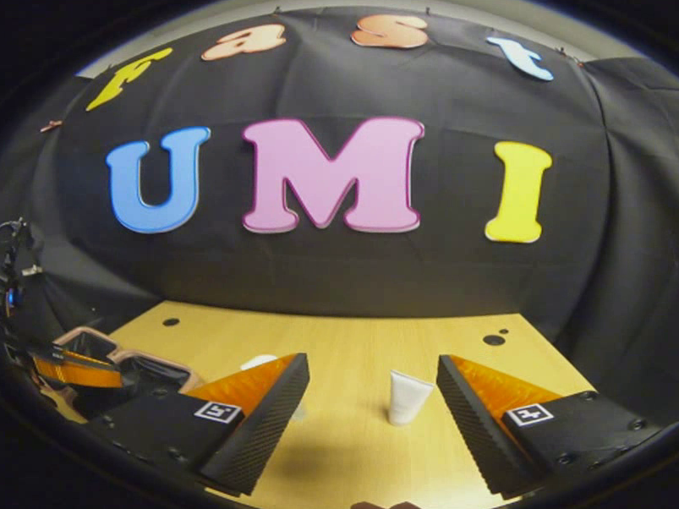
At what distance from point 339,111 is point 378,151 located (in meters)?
0.135

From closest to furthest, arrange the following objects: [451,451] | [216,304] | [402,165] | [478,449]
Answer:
[478,449] < [451,451] < [402,165] < [216,304]

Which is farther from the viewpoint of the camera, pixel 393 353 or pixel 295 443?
pixel 393 353

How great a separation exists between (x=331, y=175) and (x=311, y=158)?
0.060m

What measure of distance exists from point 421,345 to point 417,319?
0.393ft

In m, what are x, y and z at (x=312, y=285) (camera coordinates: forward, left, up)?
(0.600, 0.064, -0.081)

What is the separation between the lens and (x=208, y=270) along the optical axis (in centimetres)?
60.5

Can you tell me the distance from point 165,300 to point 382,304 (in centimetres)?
69.8

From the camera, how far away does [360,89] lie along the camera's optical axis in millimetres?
423

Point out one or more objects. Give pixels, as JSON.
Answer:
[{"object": "pump bottle", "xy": [256, 362]}, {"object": "tube", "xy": [408, 396]}, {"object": "suitcase", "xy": [100, 343]}]

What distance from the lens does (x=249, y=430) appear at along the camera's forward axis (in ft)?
0.204

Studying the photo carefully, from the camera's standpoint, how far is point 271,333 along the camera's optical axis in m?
0.595

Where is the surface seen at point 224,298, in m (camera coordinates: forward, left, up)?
(0.643, 0.322, -0.130)

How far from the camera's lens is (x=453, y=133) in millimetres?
437

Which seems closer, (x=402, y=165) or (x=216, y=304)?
(x=402, y=165)

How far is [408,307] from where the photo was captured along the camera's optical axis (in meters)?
0.609

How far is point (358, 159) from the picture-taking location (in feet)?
1.572

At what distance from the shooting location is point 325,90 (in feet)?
1.408
